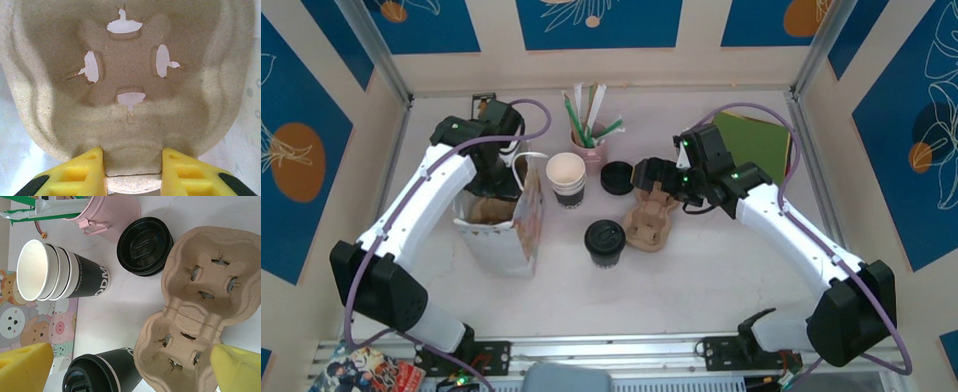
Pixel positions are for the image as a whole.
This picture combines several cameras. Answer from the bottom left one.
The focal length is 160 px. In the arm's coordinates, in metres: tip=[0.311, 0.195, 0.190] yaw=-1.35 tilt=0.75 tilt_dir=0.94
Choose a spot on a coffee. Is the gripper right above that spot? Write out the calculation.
Coffee: pixel (100, 373)
Where the gripper would land: (182, 328)
Offset right in the picture ≈ -0.086 m
Offset up in the picture ≈ -0.055 m
Picture right, in the arm's axes = (cos(yaw), sin(yaw)) = (cos(-1.35), sin(-1.35)) = (0.219, -0.976)
Picture up, in the arm's axes = (-sin(yaw), cos(yaw)) = (0.976, 0.219)
Move = offset right * picture right + offset up * picture up = -0.086 * (0.219, -0.976) + (-0.055) * (0.976, 0.219) = (-0.073, 0.072) m
Goal = tip + move = (0.311, 0.195) + (-0.073, 0.072) = (0.238, 0.267) m
Distance to move = sqrt((-0.073)^2 + 0.072^2) = 0.103 m
Lined up (within 0.02 m)? 0.103 >= 0.02, so no
